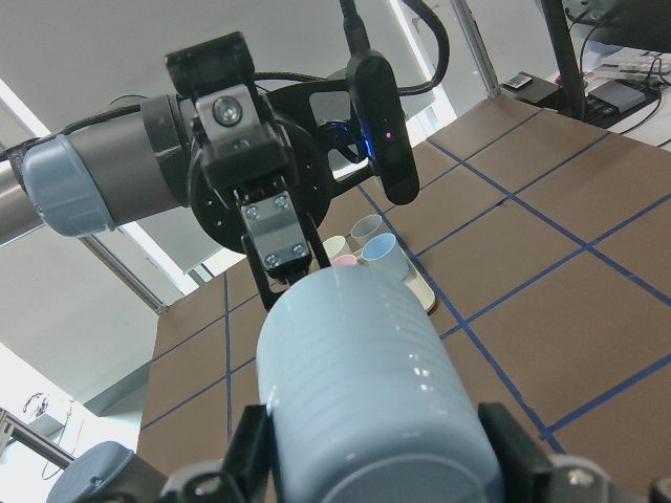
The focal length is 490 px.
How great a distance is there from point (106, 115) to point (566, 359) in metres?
0.633

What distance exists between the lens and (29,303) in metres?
2.591

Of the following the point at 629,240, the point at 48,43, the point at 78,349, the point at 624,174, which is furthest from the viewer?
the point at 78,349

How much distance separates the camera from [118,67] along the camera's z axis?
2046 mm

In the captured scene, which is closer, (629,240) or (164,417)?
(629,240)

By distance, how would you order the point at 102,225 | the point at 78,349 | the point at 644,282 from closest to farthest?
the point at 102,225
the point at 644,282
the point at 78,349

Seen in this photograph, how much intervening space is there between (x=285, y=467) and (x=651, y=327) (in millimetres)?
675

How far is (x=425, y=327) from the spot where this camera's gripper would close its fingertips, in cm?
3.7

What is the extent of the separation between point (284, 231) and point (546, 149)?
3.318ft

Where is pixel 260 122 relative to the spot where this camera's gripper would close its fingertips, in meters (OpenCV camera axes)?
(-0.040, -0.105, 0.019)

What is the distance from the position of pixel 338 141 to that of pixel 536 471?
0.691 ft

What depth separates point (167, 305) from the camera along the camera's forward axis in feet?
4.950

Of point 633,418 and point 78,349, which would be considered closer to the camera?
point 633,418

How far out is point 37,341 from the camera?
8.858ft

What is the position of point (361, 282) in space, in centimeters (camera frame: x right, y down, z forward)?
(0.8, 1.1, 17.1)

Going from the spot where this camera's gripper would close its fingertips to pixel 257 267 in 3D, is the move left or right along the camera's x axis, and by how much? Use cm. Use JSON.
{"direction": "left", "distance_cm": 4.9}

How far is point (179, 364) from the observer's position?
1.218 m

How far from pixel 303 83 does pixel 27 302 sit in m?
2.850

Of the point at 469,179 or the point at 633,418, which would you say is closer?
the point at 633,418

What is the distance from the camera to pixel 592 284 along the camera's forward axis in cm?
74.4

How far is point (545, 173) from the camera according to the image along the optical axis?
39.85 inches

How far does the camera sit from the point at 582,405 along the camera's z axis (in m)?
0.617

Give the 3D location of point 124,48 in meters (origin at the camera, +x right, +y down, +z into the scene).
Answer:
(-0.886, -0.843, 2.019)

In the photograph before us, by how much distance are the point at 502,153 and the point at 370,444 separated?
1.145m

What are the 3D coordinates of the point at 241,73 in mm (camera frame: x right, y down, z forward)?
(-34, -62, 171)

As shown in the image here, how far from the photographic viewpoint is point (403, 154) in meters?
0.287

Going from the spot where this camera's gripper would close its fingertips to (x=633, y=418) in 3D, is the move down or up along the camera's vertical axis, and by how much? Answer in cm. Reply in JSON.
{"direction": "down", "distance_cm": 14.0}
